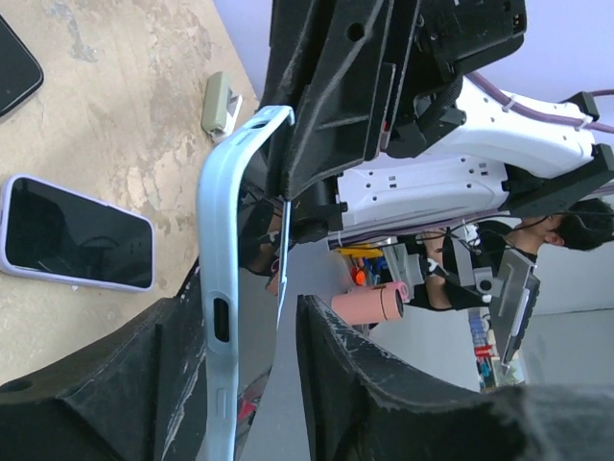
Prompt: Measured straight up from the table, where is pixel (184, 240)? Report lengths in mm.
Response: ~0 millimetres.

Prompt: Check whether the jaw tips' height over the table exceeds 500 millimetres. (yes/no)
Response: No.

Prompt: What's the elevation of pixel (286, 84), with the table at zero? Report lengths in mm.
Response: ~235 millimetres.

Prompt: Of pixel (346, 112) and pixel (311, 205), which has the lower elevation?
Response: Pixel (311, 205).

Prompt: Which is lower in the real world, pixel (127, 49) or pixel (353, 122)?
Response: Pixel (127, 49).

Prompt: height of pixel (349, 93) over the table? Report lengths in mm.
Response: ~254 millimetres.

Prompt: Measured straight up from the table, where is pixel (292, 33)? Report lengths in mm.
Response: ~240 millimetres.

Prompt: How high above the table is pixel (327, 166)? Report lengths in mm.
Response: ~237 millimetres.

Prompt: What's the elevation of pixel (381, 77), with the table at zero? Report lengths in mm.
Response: ~269 millimetres.

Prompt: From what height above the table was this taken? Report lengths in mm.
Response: ~292 millimetres.

